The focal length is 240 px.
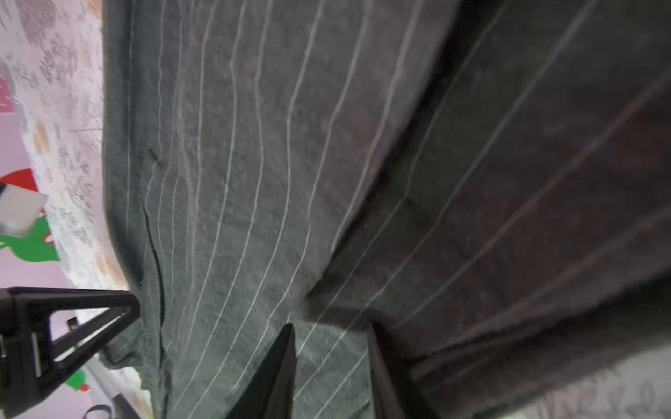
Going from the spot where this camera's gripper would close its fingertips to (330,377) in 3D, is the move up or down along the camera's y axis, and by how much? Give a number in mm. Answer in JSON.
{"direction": "down", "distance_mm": 25}

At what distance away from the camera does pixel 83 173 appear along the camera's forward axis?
23.8 centimetres

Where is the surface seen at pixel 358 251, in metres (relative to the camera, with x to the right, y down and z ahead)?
(0.009, 0.016, 0.083)

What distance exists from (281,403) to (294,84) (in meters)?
0.09

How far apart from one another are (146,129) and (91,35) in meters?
0.10

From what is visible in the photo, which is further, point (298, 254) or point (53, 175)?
point (53, 175)

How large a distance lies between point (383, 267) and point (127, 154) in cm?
18.5

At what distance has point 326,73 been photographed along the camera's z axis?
6.1 cm

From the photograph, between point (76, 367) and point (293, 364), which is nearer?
point (293, 364)

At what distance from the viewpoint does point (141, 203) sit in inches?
6.60

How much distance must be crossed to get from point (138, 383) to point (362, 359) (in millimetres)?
370

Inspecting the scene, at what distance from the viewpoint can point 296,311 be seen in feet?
0.35

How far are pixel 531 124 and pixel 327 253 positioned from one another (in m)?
0.07

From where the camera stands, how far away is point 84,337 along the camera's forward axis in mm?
169

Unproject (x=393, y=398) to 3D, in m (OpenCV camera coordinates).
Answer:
(0.016, 0.046, 0.059)

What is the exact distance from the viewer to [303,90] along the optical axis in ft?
0.21

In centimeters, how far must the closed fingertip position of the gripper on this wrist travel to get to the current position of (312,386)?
4.2

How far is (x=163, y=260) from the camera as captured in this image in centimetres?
16.9

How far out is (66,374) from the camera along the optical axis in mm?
143

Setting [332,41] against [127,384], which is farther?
[127,384]

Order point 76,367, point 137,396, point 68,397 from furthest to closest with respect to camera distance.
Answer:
point 68,397
point 137,396
point 76,367

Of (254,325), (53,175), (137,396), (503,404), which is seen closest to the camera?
(503,404)

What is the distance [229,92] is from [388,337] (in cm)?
10.0

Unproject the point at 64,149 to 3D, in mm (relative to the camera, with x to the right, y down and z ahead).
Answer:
(-289, -55, 253)

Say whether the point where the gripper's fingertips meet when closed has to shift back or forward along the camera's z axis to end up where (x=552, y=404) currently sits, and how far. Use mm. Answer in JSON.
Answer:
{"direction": "back", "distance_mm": 25}

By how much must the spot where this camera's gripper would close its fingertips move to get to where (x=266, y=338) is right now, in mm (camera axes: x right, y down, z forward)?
(-35, 19, 34)

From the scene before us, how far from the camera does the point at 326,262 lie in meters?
0.09
